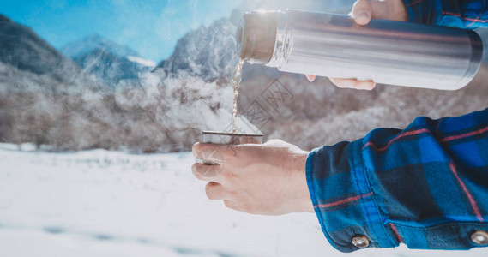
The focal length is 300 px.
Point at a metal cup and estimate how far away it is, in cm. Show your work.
Position in the image: (225, 141)
Edge pixels: (196, 159), (262, 134)
Span in the image = √((262 − 196)² + (159 − 134)²) = 71 px
Real span ≈ 7.6 cm
Distance = focal length × real span ÷ span in the image = 300 × 7.6 ÷ 71 = 32.1 cm
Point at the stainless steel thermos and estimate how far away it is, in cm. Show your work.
Position in the image: (360, 49)
Edge pixels: (237, 35), (478, 61)
Span in the image = √((478 − 237)² + (61 − 35)²) = 242 px
Real span ≈ 27.5 cm
Distance = focal length × real span ÷ span in the image = 300 × 27.5 ÷ 242 = 34.1 cm
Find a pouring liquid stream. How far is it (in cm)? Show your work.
Position in the image: (237, 91)
Edge pixels: (232, 132), (240, 59)
Span in the image = √((240 − 232)² + (132 − 59)²) = 73 px
Real span ≈ 10.1 cm
Distance = focal length × real span ÷ span in the image = 300 × 10.1 ÷ 73 = 41.5 cm
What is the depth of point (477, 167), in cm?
23.5
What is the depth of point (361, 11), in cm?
34.0
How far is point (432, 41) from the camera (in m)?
0.342
